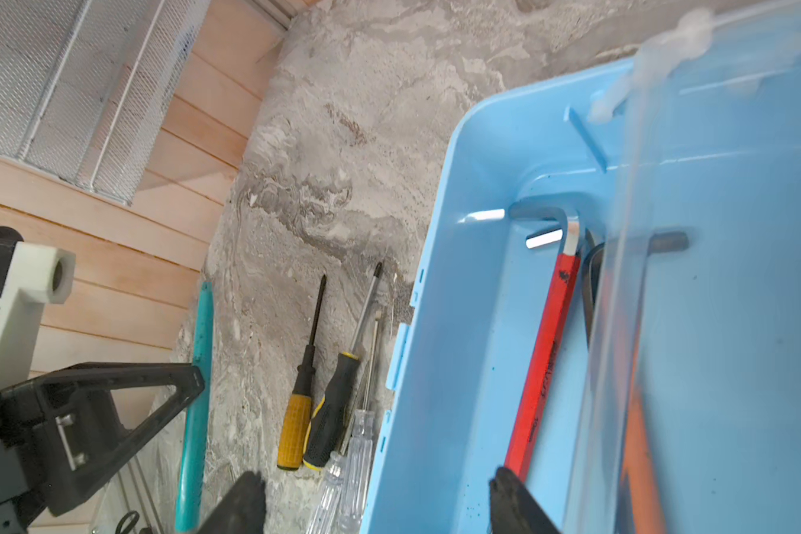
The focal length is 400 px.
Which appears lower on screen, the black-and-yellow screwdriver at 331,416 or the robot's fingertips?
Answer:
The robot's fingertips.
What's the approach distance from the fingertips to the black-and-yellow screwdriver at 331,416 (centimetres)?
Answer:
~16.1 centimetres.
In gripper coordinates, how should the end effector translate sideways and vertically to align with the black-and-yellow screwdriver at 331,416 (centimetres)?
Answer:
2.6 centimetres to the left; 14.5 centimetres down.
